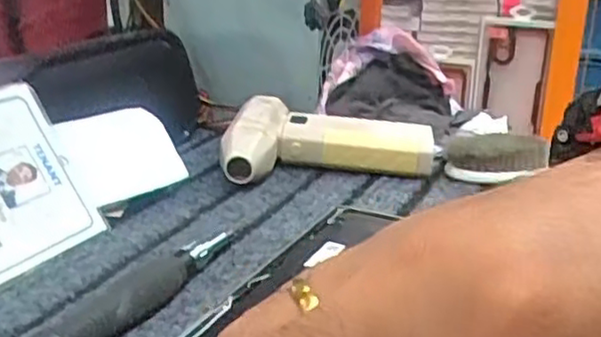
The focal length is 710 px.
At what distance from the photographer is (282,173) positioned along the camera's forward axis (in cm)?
48.0

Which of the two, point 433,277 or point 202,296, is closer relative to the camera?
point 433,277

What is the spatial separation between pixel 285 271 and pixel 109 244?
10.4 centimetres

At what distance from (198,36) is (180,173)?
17.1 centimetres

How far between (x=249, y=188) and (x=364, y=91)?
0.174 meters

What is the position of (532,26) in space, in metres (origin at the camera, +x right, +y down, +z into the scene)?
(0.327, -0.200, 1.003)

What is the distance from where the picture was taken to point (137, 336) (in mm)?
302

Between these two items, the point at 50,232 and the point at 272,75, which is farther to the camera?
the point at 272,75

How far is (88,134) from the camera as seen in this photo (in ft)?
1.340

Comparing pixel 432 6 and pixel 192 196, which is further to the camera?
pixel 432 6

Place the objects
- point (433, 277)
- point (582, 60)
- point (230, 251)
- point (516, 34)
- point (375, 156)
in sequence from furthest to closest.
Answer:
point (582, 60), point (516, 34), point (375, 156), point (230, 251), point (433, 277)

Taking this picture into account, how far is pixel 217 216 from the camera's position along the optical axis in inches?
16.39

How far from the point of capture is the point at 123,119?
0.429 metres

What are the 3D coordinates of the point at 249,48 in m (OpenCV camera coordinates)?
(-0.040, -0.094, 0.554)

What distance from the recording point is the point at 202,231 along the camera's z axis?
39.8cm

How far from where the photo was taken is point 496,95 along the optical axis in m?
1.079

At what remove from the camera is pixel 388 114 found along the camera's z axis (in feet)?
1.899

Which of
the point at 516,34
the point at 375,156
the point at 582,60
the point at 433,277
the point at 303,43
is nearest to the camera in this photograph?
the point at 433,277

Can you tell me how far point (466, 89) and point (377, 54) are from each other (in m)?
0.506

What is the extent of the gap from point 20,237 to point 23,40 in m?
0.310

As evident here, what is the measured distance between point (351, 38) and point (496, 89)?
21.77 inches

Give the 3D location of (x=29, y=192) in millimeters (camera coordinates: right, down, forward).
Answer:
(-141, 12, 366)

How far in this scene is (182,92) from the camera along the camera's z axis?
53.0 centimetres
